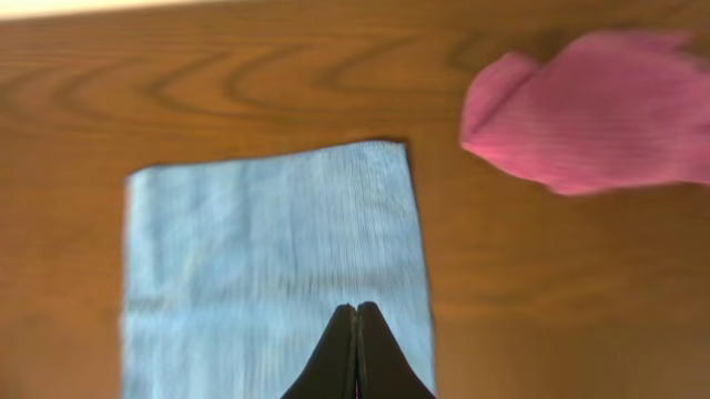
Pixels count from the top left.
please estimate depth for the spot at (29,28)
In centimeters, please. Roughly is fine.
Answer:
The depth is 43 cm.
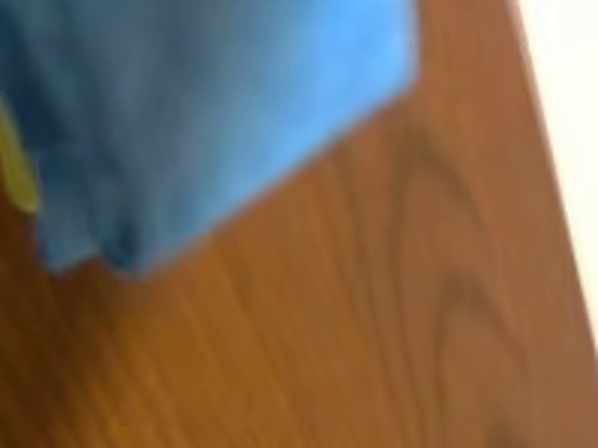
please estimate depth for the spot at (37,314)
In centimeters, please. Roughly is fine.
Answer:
The depth is 33 cm.
